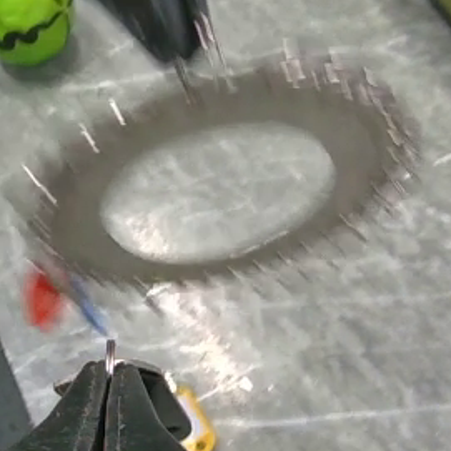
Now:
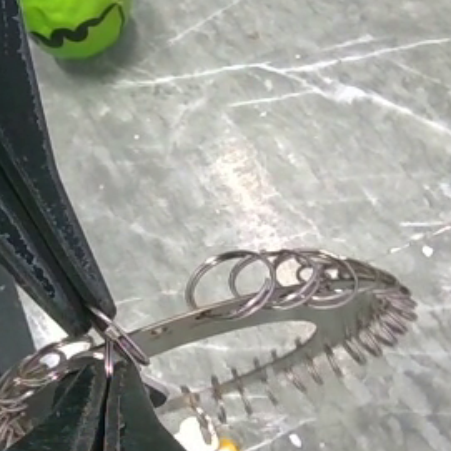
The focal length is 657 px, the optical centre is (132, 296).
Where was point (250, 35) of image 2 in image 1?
hidden
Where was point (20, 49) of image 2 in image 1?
moved
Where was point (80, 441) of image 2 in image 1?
on the gripper
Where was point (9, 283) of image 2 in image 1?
out of view
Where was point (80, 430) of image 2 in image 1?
on the gripper
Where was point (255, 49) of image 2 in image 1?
hidden
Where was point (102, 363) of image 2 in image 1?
on the gripper
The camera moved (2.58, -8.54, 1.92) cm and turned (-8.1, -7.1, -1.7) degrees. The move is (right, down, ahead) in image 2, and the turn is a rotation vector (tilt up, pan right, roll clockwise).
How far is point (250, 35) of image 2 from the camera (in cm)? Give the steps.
Match in image 1: hidden, so can't triangulate
Depth by eye: about 47.2 cm
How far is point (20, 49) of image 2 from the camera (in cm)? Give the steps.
Match in image 1: it moved, so can't triangulate
Depth by eye: about 11.6 cm
